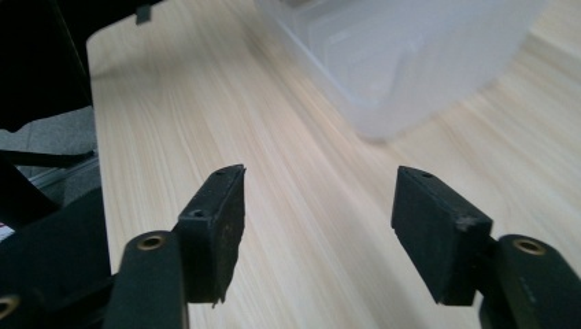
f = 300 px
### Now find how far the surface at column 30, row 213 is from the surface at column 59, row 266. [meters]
I'd say 0.203 meters.

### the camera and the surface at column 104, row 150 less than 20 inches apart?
yes

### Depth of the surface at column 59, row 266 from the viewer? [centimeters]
The surface at column 59, row 266 sits about 28.0 centimeters away.

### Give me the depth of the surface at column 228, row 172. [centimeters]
Somewhere near 9.4 centimeters.

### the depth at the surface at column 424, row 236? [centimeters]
8.4 centimeters.

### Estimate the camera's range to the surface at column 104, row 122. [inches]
That's 12.4 inches.

